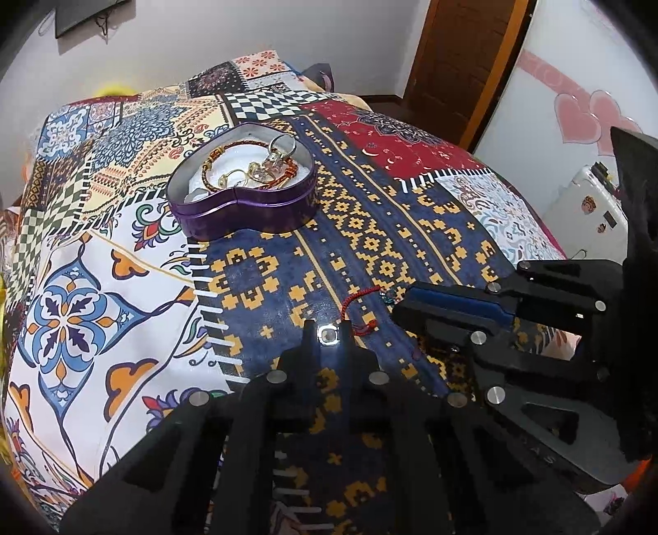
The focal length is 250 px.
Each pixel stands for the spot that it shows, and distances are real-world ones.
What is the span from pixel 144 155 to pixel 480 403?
0.976ft

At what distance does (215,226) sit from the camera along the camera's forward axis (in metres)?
0.146

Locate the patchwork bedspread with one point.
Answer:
(103, 287)

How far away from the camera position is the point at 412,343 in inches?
4.81

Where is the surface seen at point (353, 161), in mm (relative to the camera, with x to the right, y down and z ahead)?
(20, -88, 202)

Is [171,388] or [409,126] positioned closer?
[171,388]

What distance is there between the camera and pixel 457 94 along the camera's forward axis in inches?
51.59

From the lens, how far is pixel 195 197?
0.472 ft

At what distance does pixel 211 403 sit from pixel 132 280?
0.117 meters

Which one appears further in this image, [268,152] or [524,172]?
[524,172]

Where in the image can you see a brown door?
[465,57]

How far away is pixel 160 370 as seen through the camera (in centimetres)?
9.4

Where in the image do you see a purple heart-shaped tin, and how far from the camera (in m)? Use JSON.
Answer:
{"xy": [243, 205], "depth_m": 0.140}

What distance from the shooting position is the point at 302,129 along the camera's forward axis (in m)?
0.227

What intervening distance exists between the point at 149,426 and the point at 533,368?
15.1 cm

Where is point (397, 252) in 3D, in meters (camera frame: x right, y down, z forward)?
(0.041, -0.008, 0.150)

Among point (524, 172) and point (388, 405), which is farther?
point (524, 172)

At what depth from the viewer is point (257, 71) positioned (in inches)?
19.37

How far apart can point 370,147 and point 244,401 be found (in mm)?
222

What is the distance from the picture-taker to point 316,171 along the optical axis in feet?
0.482
